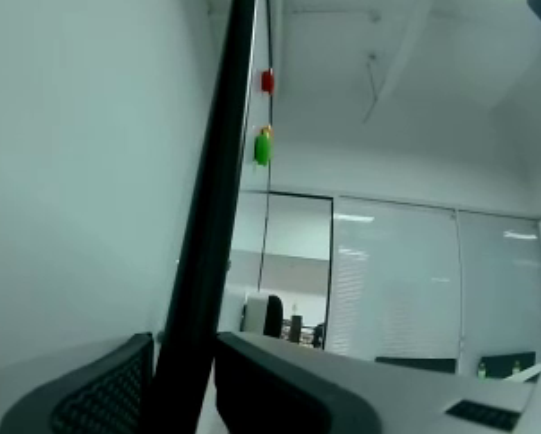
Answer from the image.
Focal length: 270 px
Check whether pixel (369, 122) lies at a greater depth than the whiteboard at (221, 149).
yes
